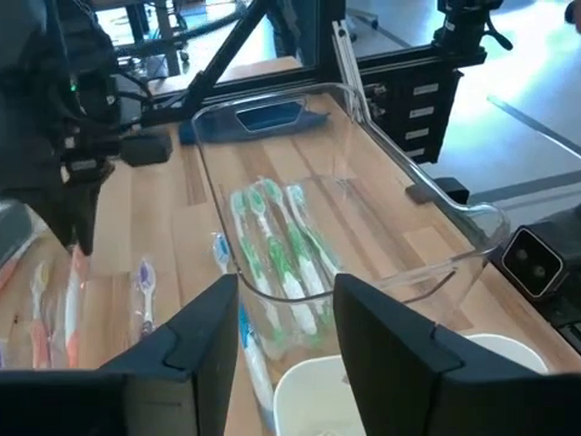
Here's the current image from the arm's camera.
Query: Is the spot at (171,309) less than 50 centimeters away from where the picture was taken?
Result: Yes.
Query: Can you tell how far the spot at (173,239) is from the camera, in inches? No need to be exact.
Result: Roughly 16 inches.
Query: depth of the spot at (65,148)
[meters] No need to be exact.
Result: Its depth is about 0.25 meters.
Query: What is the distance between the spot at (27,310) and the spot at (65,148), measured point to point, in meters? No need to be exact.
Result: Approximately 0.17 meters.
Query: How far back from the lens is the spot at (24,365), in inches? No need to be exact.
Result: Maybe 11 inches.
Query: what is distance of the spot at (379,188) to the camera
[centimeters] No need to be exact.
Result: I'd estimate 45 centimeters.
